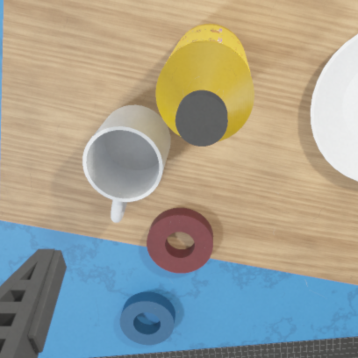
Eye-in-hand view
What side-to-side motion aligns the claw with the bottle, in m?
left by 0.011
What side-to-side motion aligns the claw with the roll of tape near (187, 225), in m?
left by 0.036
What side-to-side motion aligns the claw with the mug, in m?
left by 0.096
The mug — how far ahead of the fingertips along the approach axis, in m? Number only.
0.337
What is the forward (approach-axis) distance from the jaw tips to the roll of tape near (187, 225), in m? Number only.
0.299
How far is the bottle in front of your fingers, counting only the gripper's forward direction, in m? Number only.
0.209
